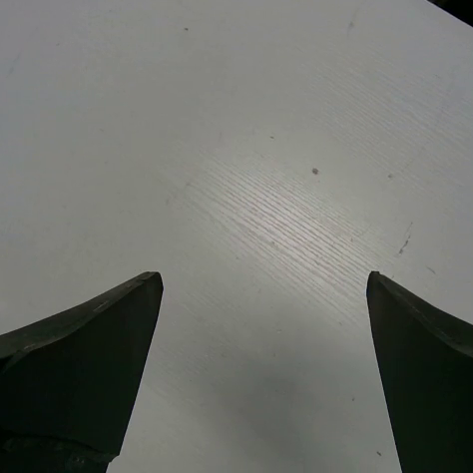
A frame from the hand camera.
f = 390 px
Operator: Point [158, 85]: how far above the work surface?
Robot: ~0.000 m.
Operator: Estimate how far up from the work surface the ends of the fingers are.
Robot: ~0.225 m.
